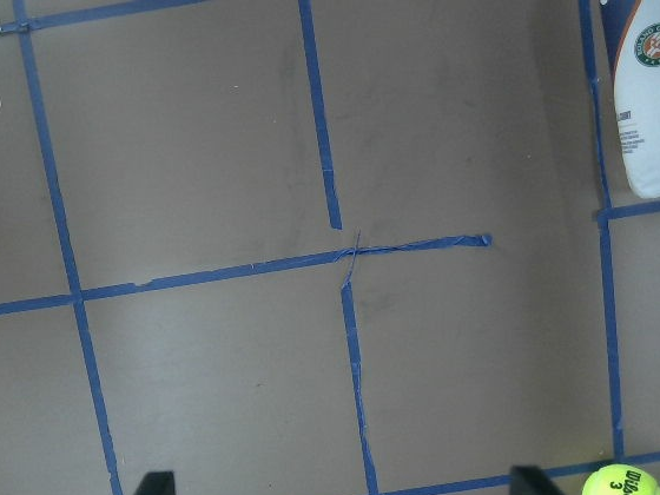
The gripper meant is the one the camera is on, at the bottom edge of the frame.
Sideways adjustment for the can at <649, 96>? No need to be exact.
260 mm right, approximately.
In the gripper's own coordinates, how far up or down is the can at <649, 96> from its approach axis? No need to be exact.
Roughly 177 mm up.
Approach-axis distance from fingertips to the can at <649, 96>, please. No need to be exact.
Approximately 287 mm.
